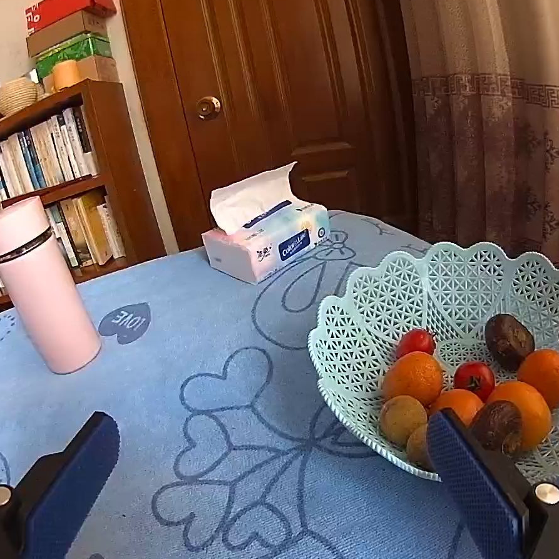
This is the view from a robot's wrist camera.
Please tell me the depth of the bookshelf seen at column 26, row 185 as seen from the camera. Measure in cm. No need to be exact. 96 centimetres.
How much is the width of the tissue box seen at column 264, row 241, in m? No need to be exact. 0.15 metres.
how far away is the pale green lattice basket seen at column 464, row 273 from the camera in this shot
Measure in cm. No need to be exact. 29 centimetres.
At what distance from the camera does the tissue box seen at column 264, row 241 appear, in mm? 404 millimetres.
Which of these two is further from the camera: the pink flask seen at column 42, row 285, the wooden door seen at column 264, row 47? The wooden door.
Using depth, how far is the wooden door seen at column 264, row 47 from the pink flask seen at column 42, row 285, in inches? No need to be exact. 39 inches.
